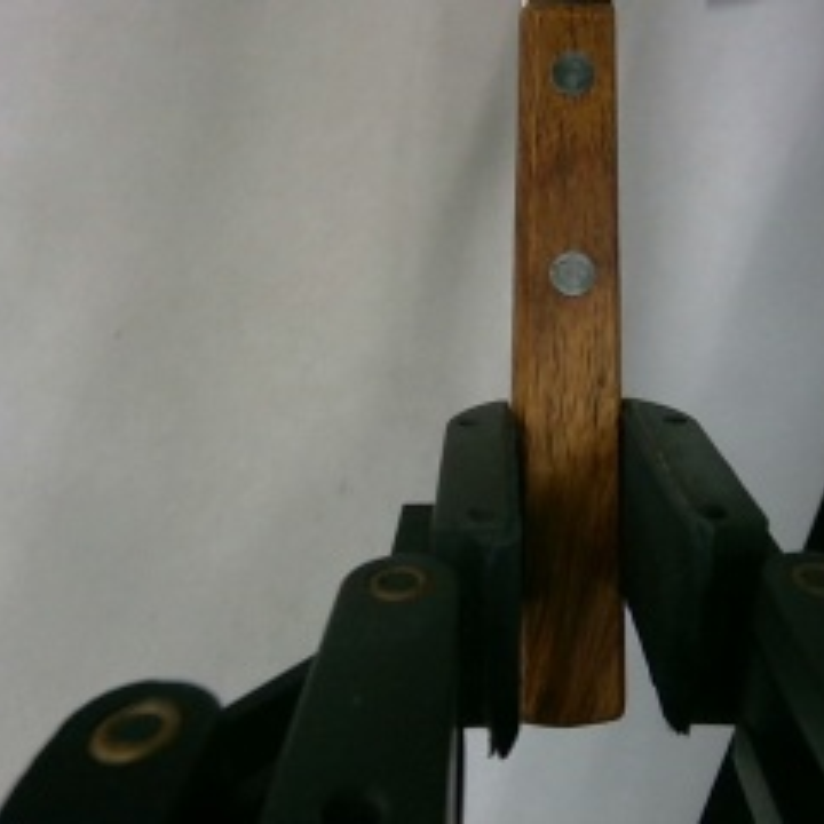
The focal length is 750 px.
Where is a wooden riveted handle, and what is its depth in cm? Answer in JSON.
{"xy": [568, 345], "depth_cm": 8.5}
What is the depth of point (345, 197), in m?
0.150
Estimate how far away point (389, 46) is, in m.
0.151
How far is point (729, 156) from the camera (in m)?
0.147
